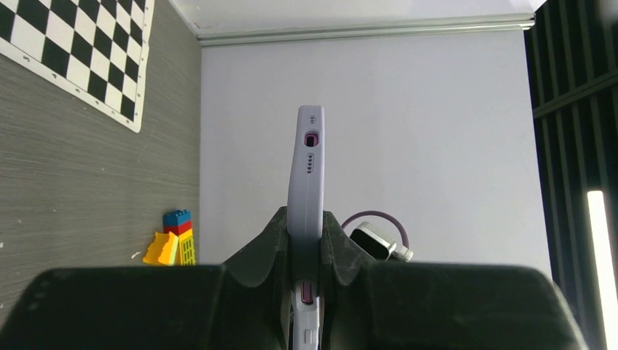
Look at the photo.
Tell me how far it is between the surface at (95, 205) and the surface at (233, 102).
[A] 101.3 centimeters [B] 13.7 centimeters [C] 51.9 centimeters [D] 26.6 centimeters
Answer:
[C]
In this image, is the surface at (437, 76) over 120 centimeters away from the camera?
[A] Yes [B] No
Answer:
[B]
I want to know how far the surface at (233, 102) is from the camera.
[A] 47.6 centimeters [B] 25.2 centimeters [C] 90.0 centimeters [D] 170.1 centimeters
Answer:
[C]
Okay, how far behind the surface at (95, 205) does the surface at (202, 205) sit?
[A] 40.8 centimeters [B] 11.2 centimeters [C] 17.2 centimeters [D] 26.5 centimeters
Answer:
[A]
